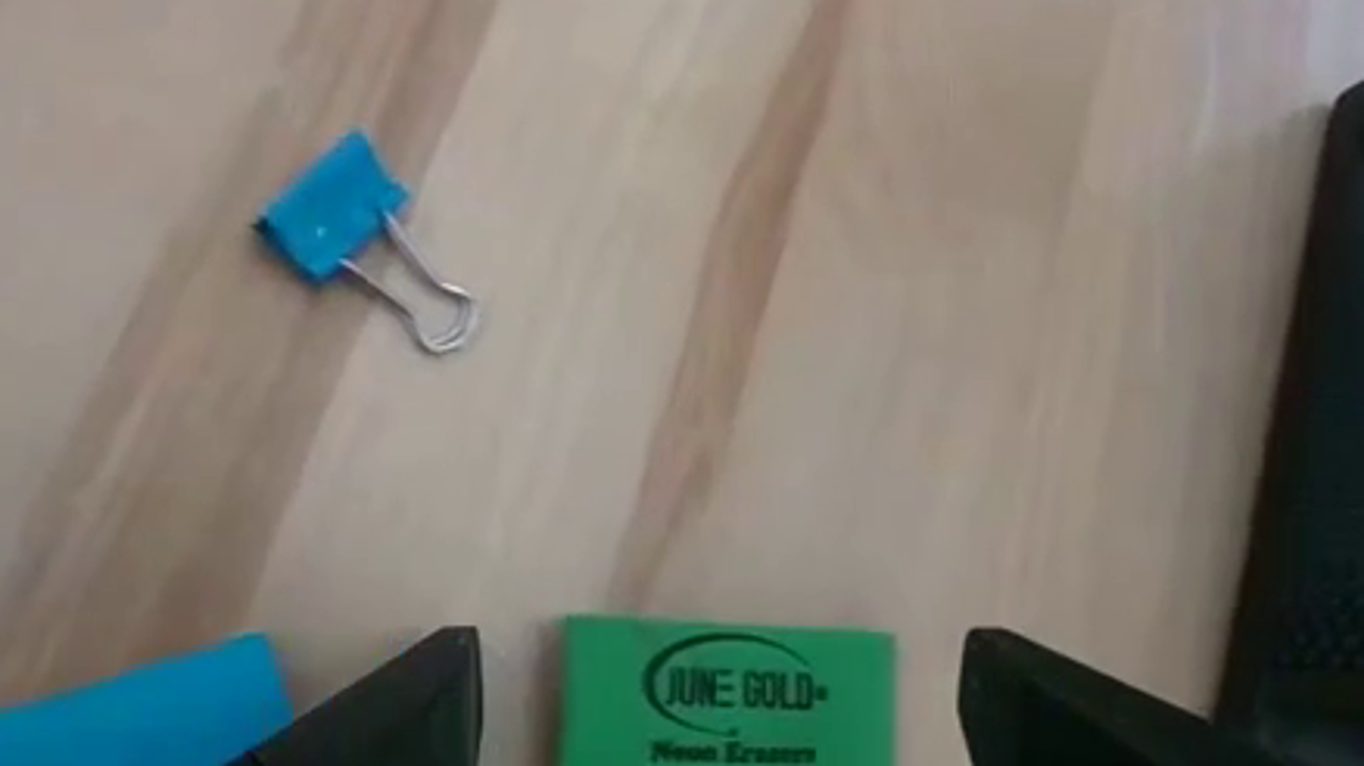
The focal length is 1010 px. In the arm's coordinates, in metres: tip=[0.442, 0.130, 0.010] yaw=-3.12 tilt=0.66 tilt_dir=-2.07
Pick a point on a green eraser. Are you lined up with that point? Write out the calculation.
Green eraser: pixel (730, 708)
Where the gripper would land, going straight down: (692, 668)
Offset right in the image ≈ 0.005 m
Offset up in the image ≈ -0.005 m
Image right, in the arm's axes = (cos(yaw), sin(yaw)) = (cos(-3.12), sin(-3.12)) = (-1.000, -0.022)
Image up, in the arm's axes = (-sin(yaw), cos(yaw)) = (0.022, -1.000)
Move = offset right × image right + offset up × image up = 0.005 × (-1.000, -0.022) + (-0.005) × (0.022, -1.000) = (-0.005, 0.005) m
Goal = tip + move = (0.442, 0.130) + (-0.005, 0.005) = (0.437, 0.135) m
Length of the move = √((-0.005)² + 0.005²) = 0.007 m
Lined up (within 0.02 m)? 0.007 < 0.02, so yes
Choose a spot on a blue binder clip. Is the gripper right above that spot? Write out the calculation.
Blue binder clip: pixel (362, 228)
Where the gripper would land, going straight down: (692, 668)
Offset right in the image ≈ -0.039 m
Offset up in the image ≈ 0.048 m
Image right, in the arm's axes = (cos(yaw), sin(yaw)) = (cos(-3.12), sin(-3.12)) = (-1.000, -0.022)
Image up, in the arm's axes = (-sin(yaw), cos(yaw)) = (0.022, -1.000)
Move = offset right × image right + offset up × image up = -0.039 × (-1.000, -0.022) + 0.048 × (0.022, -1.000) = (0.040, -0.047) m
Goal = tip + move = (0.442, 0.130) + (0.040, -0.047) = (0.482, 0.083) m
Length of the move = √(0.040² + (-0.047)²) = 0.062 m
Lined up (within 0.02 m)? 0.062 ≥ 0.02, so no
